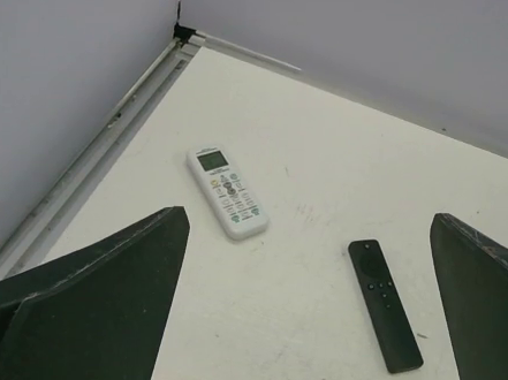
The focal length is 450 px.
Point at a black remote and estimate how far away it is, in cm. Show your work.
Pixel: (397, 342)
Edges: (363, 241), (406, 370)
Size in pixels = sqrt((406 - 363)^2 + (370 - 241)^2) = 136 px
True size: about 14.6 cm
Distance from the camera = focal length * true size / size in pixels = 450 * 14.6 / 136 = 48.3 cm
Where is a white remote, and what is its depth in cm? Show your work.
Pixel: (241, 215)
Edges: (208, 201), (243, 180)
Size in pixels = sqrt((243 - 208)^2 + (201 - 180)^2) = 41 px
True size: about 4.8 cm
Distance from the camera = focal length * true size / size in pixels = 450 * 4.8 / 41 = 52.7 cm
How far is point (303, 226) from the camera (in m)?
0.542
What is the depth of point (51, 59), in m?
0.436
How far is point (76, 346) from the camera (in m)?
0.086
